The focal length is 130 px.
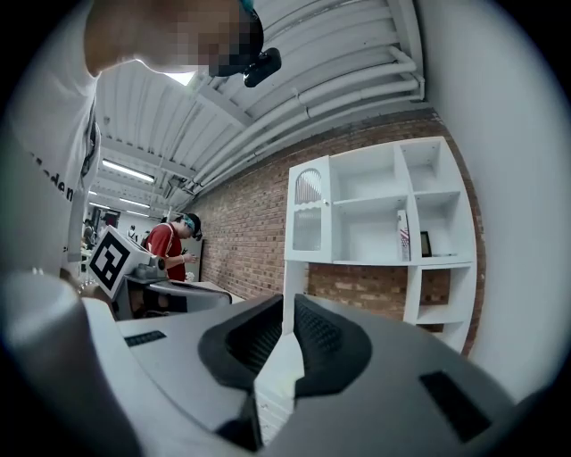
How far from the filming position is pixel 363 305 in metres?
0.75

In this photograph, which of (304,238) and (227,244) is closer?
(304,238)

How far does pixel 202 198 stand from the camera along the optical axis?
113.07 inches

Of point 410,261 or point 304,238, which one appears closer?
point 410,261

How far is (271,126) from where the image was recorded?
1309 millimetres

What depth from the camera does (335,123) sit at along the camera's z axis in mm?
1105

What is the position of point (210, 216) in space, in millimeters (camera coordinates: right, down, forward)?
(-1456, -218, 2345)

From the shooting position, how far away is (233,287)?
5.115ft

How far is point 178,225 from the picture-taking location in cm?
100.5

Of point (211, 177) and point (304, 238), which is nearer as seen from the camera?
point (304, 238)

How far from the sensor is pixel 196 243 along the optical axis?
215.7 centimetres

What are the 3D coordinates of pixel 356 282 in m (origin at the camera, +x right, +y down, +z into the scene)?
(0.465, 0.367, 0.814)

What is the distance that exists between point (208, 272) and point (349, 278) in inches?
84.54

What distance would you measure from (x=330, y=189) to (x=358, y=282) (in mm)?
630

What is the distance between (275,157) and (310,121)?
61.3 cm

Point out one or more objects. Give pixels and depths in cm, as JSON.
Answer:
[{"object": "shelves", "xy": [376, 210], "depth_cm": 72.9}]

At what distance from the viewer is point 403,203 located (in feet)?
1.82

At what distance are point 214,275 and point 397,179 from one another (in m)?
2.41
